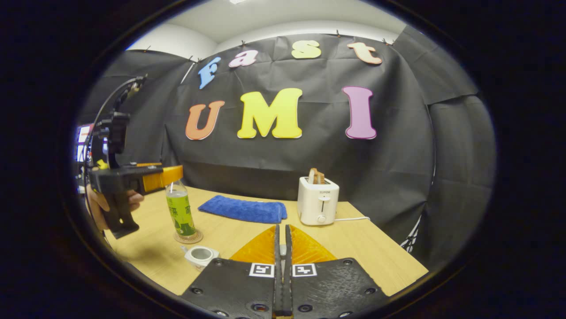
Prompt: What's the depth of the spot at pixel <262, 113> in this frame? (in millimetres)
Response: The camera is 705 millimetres from the spot at pixel <262, 113>.

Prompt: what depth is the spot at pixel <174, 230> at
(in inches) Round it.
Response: Approximately 13 inches.

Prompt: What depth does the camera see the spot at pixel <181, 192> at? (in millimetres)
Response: It's about 287 millimetres away.

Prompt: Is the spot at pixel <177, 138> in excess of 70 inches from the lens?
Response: no

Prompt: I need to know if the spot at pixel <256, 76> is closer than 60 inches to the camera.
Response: yes

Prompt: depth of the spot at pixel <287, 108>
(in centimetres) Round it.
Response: Its depth is about 67 centimetres.

